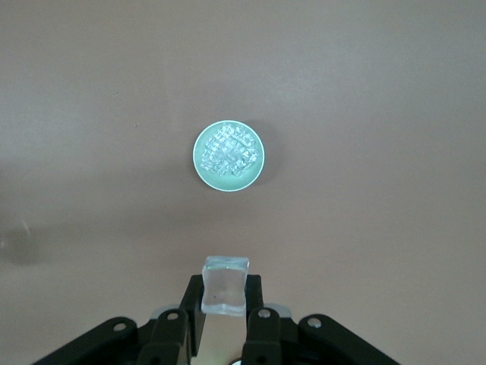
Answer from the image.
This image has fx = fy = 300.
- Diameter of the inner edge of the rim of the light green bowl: 4.8 inches
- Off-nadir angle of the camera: 13°
